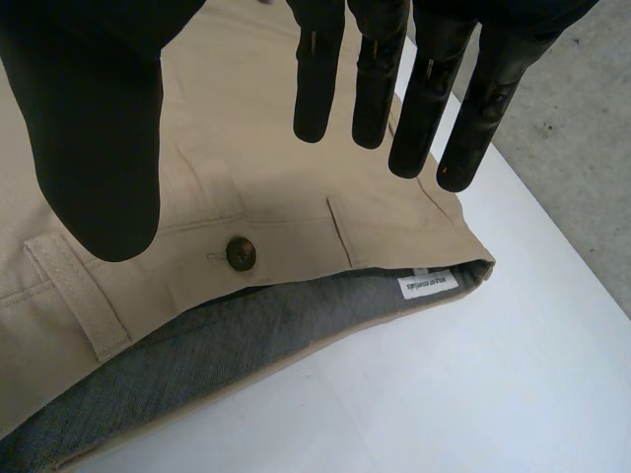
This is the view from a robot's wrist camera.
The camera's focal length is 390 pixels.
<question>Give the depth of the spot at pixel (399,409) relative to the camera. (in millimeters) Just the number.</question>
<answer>234</answer>
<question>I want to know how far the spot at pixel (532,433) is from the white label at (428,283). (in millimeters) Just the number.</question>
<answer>140</answer>
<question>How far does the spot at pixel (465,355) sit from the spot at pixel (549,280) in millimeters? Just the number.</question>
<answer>245</answer>
